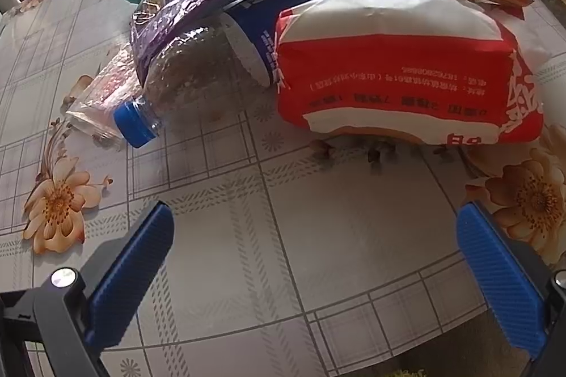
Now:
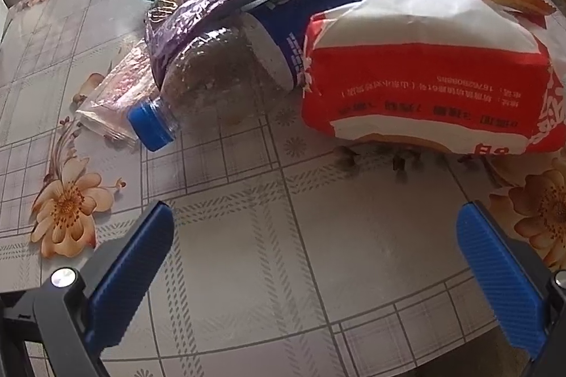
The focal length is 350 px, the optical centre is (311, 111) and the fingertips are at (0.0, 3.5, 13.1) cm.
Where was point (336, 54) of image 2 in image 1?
[301, 48]
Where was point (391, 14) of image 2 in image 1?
[352, 7]
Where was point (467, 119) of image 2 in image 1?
[436, 108]
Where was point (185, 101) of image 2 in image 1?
[166, 99]
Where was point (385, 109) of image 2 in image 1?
[355, 101]
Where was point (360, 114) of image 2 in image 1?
[331, 107]
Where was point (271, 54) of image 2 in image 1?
[247, 52]
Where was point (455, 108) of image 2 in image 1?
[422, 98]
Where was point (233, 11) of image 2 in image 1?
[214, 11]
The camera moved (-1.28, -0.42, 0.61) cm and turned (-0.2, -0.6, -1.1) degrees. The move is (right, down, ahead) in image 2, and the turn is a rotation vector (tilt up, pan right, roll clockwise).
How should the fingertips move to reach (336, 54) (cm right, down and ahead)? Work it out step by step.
Match in image 1: (301, 48)
Lens distortion: small
With the camera's turn undone = (301, 48) rotated by (0.2, 0.6, 1.1) degrees = (306, 47)
Disparity in x = 306 - 336 = -30 px
Pixels from centre = 306 - 311 = -5 px
Depth = (focal length * move right - pixels from centre * move ahead) / disparity = (350 * (-1.28) - (-5) * 0.61) / (-30) = (-448 - (-3.05)) / (-30) = -444.95 / (-30) = 14.8 cm
Right of the camera = (x - centre x) * depth / focal length = (336 - 311) * 14.8 / 350 = 1.1 cm
Down from the camera = (y - centre y) * depth / focal length = (54 - 111) * 14.8 / 350 = -2.4 cm
Offset = (right, down, depth) - fingertips = (1.1, -2.4, 14.8) - (0.0, 3.5, 13.1) = (1.1, -5.9, 1.7) cm
Would closing now pinch that exact spot? no
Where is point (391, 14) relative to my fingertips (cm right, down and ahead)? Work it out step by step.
Match in image 1: (352, 7)
Lens distortion: too large to triangulate
Depth ≈ 13.8 cm
Right of the camera ≈ 3.3 cm
Down from the camera ≈ -4.0 cm
Offset = (right, down, depth) - fingertips = (3.3, -4.0, 13.8) - (0.0, 3.5, 13.1) = (3.3, -7.5, 0.7) cm
Would closing now pinch that exact spot? no
